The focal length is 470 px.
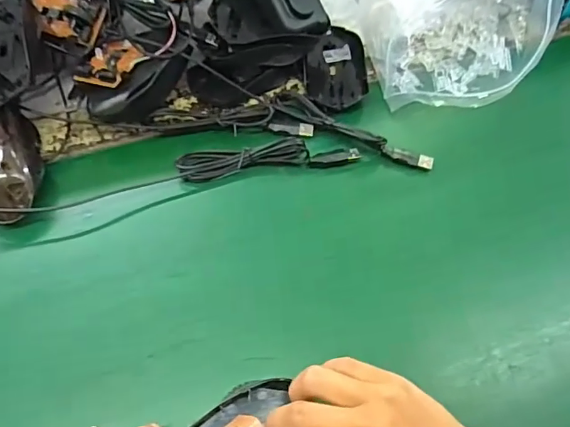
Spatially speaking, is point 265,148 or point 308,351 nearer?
point 265,148

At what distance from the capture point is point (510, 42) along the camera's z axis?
51.2cm

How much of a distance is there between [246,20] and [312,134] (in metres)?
0.134

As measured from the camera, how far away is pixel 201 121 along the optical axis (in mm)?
431

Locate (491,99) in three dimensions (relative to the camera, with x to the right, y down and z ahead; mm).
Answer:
(198, -110, 457)

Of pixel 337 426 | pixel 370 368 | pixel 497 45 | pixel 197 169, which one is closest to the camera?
pixel 337 426

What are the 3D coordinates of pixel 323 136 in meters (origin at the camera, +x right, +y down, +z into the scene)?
(0.035, -0.071, 0.436)

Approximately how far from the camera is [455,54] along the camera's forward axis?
0.504m

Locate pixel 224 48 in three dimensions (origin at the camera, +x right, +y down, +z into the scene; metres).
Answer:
(-0.058, -0.158, 0.449)

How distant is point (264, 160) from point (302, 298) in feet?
0.459

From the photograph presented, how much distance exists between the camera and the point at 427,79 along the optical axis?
48.4 cm

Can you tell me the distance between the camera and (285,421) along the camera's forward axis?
262mm

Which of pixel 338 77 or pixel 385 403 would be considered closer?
pixel 385 403

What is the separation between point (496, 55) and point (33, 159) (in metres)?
0.458

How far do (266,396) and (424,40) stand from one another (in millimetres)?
402

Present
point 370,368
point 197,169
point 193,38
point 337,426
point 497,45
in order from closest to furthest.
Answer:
point 337,426
point 370,368
point 197,169
point 193,38
point 497,45

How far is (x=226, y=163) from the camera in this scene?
1.319ft

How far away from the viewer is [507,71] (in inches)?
19.54

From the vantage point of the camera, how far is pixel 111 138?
16.49 inches

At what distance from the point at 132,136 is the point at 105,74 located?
0.061 m

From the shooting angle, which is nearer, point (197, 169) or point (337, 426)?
point (337, 426)

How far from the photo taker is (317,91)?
0.459 metres

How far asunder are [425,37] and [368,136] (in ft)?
0.559
